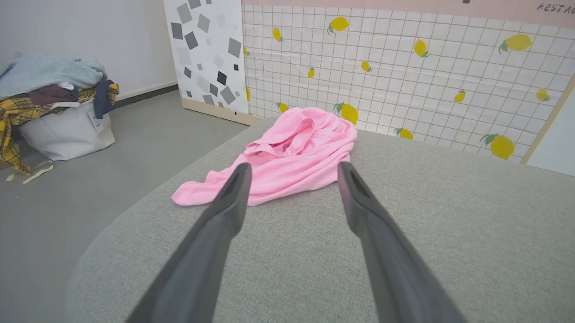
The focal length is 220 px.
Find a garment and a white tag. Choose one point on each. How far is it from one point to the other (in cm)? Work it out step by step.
Garment: pixel (296, 155), depth: about 33.3 cm
White tag: pixel (96, 122), depth: about 103.5 cm
Offset in the image plane: about 93.7 cm
Depth offset = 103.5 - 33.3 = 70.2 cm
Straight-line distance = sqrt(offset in the image plane^2 + depth offset^2) = sqrt(93.7^2 + 70.2^2) = 117.1 cm
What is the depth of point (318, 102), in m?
1.032
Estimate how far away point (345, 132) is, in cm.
37.2
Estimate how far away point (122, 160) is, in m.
1.016
